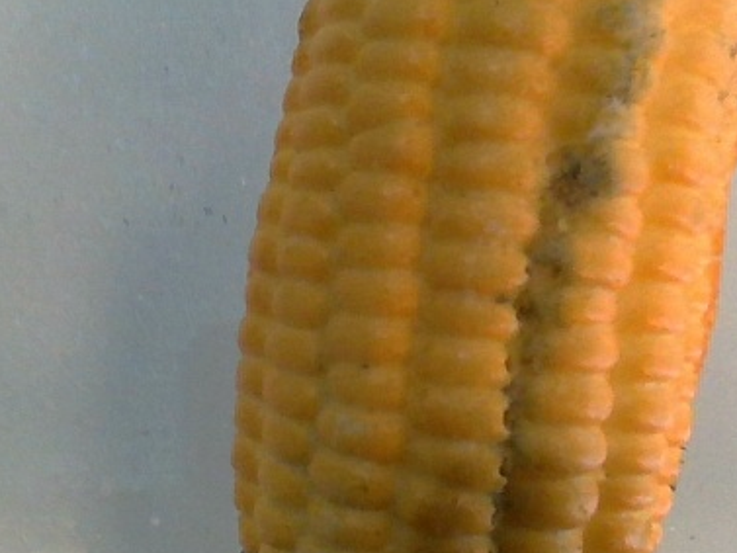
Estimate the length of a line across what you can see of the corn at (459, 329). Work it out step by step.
True size: about 4.0 cm
Opposite edges: (246, 304), (702, 358)
Apparent size = sqrt((702 - 246)^2 + (358 - 304)^2) = 459 px
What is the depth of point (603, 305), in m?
0.060
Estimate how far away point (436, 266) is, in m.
0.061
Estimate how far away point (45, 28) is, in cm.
14.7
